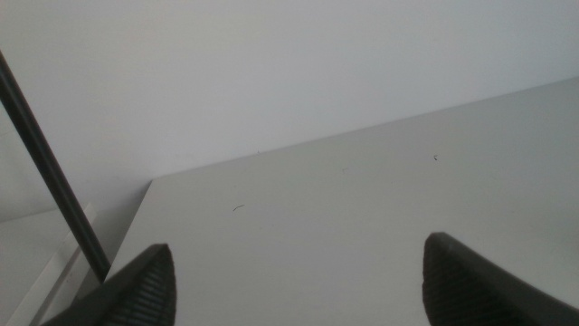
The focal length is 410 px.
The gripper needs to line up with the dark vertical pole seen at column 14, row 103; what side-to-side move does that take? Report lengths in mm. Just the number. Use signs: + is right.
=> -256
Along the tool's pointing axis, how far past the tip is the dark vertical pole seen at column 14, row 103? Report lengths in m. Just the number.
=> 0.275
